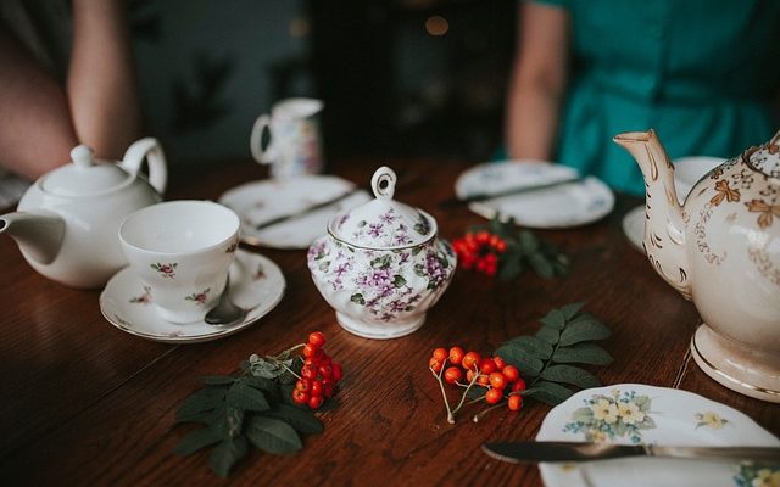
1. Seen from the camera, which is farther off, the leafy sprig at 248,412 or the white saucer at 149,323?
white saucer
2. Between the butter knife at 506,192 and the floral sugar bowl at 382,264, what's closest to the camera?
floral sugar bowl
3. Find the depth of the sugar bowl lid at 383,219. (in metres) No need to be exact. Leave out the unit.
0.65
